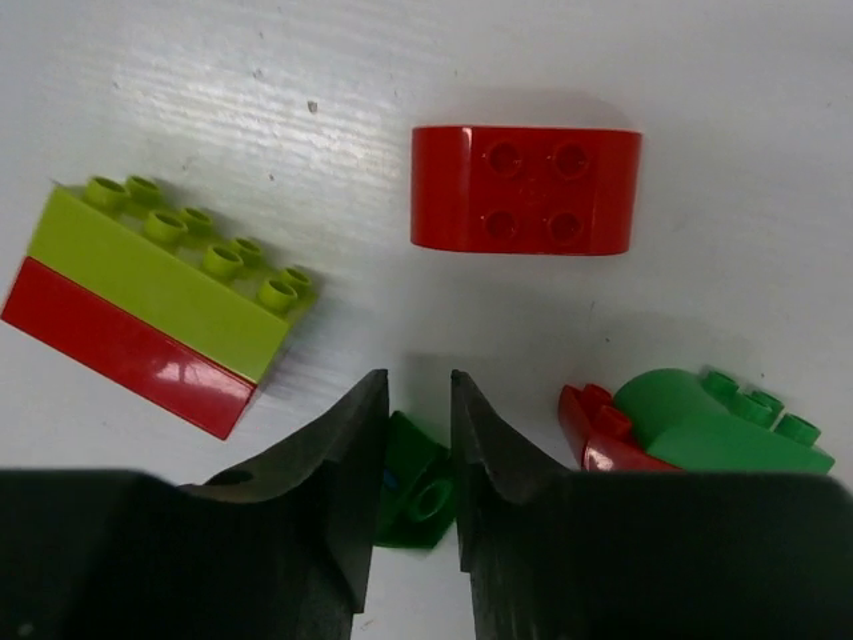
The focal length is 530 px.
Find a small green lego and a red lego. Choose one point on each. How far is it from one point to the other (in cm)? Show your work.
Small green lego: pixel (424, 494), depth: about 15.2 cm
Red lego: pixel (523, 190), depth: about 13.2 cm
Gap across the image: about 8.7 cm
Depth gap = 15.2 - 13.2 = 2.0 cm
Straight-line distance = sqrt(gap across the image^2 + depth gap^2) = sqrt(8.7^2 + 2.0^2) = 8.9 cm
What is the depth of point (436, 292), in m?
0.16
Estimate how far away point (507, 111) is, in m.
0.14
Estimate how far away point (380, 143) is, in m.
0.15
